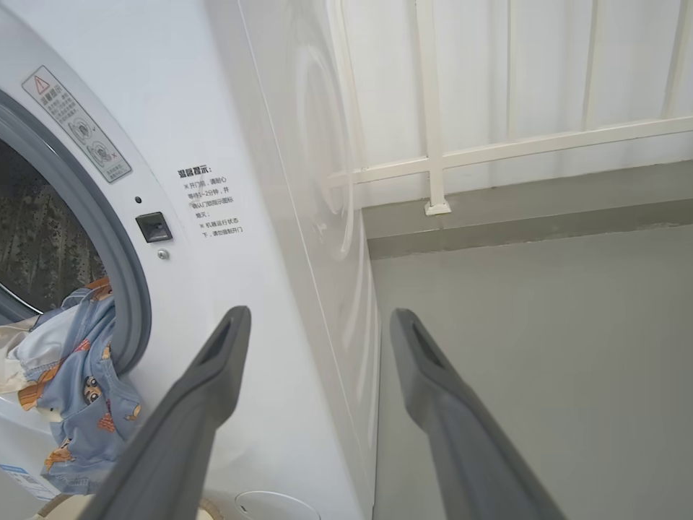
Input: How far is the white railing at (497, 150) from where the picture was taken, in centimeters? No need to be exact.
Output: About 92 centimeters.
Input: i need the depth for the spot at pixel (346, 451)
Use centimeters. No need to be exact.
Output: Depth: 33 centimeters.
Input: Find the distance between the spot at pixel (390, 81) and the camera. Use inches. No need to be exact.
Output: It's 34 inches away.
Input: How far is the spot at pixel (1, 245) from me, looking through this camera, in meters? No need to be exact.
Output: Estimated at 0.43 meters.
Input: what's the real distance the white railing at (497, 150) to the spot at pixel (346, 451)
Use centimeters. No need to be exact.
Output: 83 centimeters or so.
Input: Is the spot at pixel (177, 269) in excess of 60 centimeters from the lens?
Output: No.
